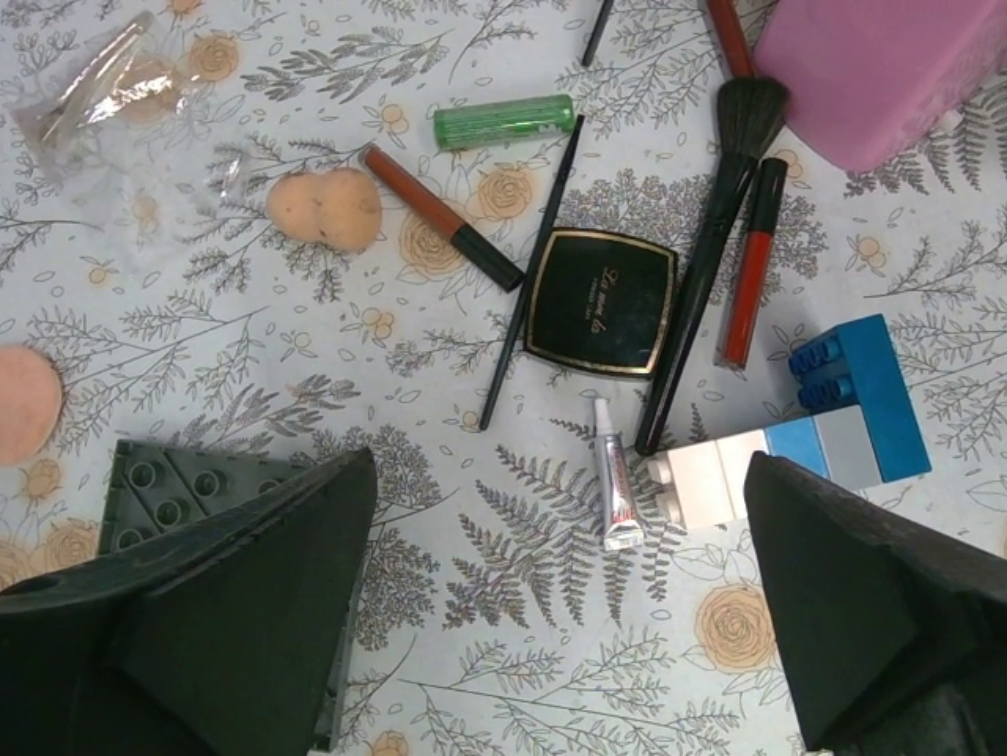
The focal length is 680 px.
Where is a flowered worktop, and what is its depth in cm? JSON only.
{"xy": [996, 396], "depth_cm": 31.9}
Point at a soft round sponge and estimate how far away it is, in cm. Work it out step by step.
Pixel: (3, 403)
Opposite edges: (3, 345), (3, 465)
Size in pixels = 465 − 345 = 120 px
Actual size ≈ 6.0 cm
Distance = focal length × actual size / size in pixels = 680 × 6.0 / 120 = 34.0 cm
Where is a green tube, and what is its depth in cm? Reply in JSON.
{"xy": [502, 120], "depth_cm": 32.9}
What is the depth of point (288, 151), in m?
0.350
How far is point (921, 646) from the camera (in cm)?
7.7
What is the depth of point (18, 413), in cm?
33.6
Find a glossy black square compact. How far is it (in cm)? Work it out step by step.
Pixel: (600, 301)
Opposite edges: (583, 371), (618, 235)
Size in pixels = √((618 − 583)² + (371 − 235)²) = 140 px
Actual size ≈ 6.6 cm
Distance = focal length × actual size / size in pixels = 680 × 6.6 / 140 = 32.1 cm
